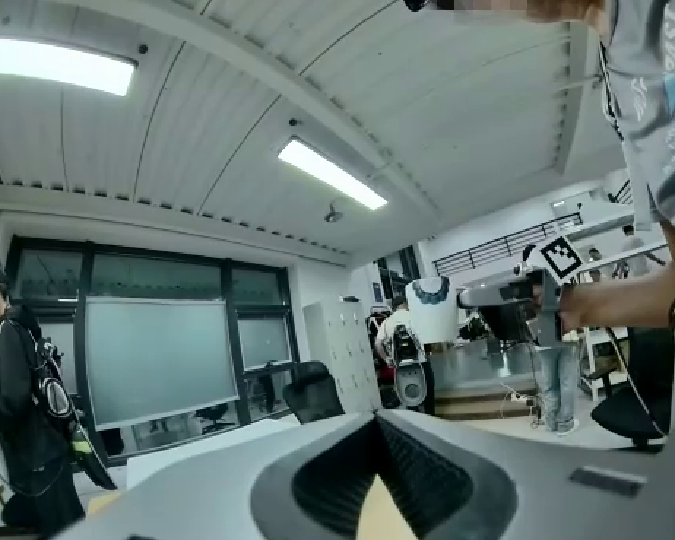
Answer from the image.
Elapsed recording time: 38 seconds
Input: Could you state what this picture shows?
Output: The picture shows a tilted, wide-angle view of an indoor workspace in which people are present and one person is using a hand-held device with a black-and-white square marker.
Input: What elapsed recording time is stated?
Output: 38 seconds
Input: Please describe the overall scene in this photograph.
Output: The photograph shows a bright indoor workspace with a pale ridged ceiling, dark-framed windows, office chairs and several people. At the right, a person's arm extends towards a hand-held device bearing a black-and-white square marker, which is near a white object with a dark pattern. Part of a gripper is visible at the bottom edge, and a railing can be seen in the background.
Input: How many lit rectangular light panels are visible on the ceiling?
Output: There are two lit rectangular light panels on the ceiling.
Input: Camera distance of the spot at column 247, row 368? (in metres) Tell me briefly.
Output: Estimated at 2.67 meters.
